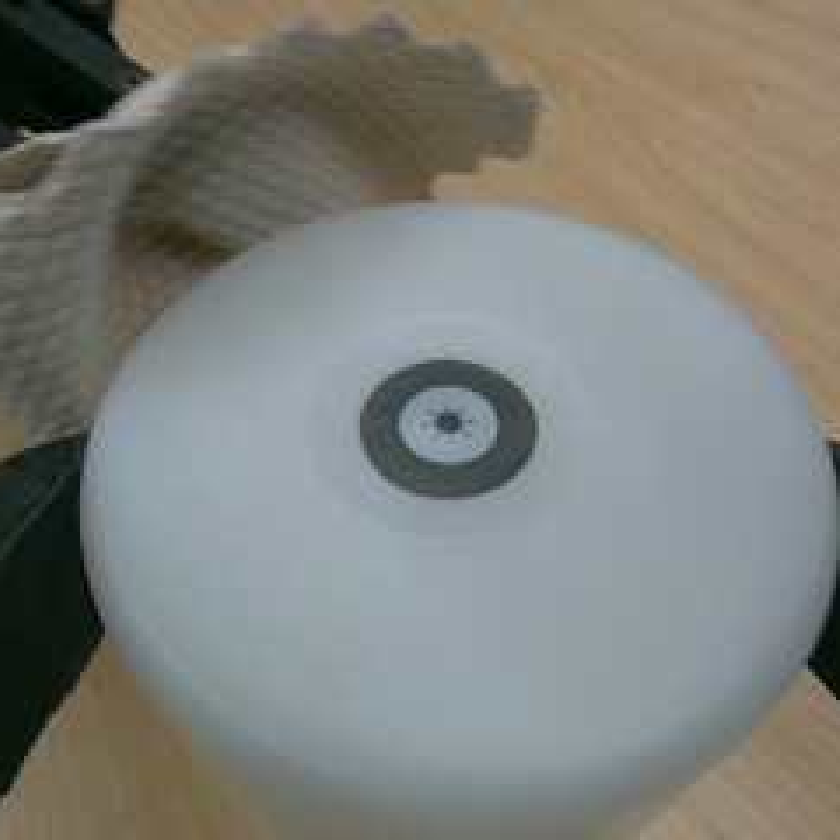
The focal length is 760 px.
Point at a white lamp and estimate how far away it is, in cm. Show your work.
Location: (460, 502)
Opposite edges: (85, 521), (834, 521)
Span in the image = 834 − 85 = 749 px
Physical span ≈ 6.9 cm
Depth = focal length × physical span / span in the image = 760 × 6.9 / 749 = 7.0 cm
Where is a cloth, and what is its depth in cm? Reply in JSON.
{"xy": [78, 253], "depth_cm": 10.2}
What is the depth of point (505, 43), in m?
0.38
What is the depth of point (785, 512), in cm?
6.7
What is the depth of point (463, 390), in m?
0.08
